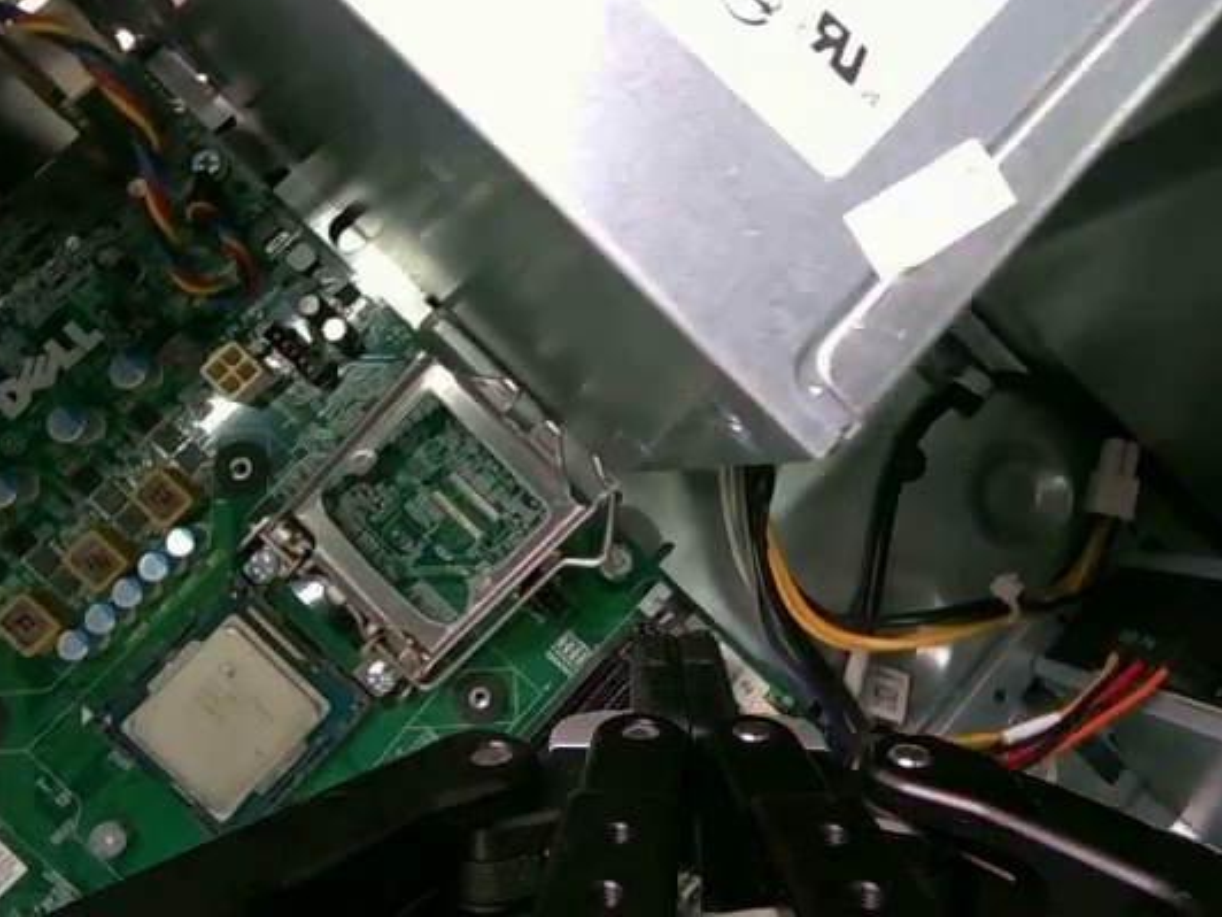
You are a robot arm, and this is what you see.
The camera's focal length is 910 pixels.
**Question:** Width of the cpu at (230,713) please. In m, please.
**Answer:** 0.033

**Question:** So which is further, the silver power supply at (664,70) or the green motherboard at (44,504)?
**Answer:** green motherboard

